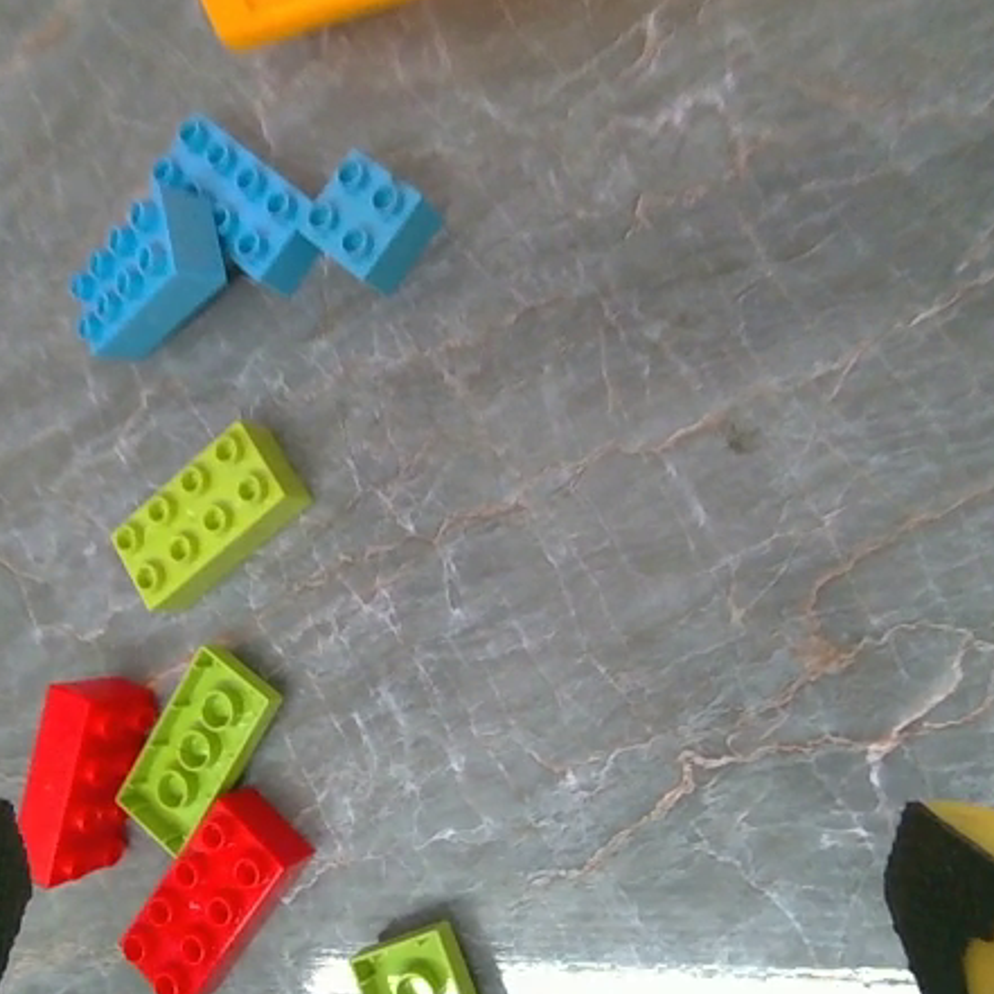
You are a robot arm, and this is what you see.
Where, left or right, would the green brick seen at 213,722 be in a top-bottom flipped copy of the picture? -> Left
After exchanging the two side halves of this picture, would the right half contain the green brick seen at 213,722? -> Yes
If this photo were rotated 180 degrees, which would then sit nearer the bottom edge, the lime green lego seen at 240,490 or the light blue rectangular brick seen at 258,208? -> The light blue rectangular brick
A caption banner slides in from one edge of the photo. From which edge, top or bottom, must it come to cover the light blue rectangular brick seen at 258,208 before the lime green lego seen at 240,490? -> Top
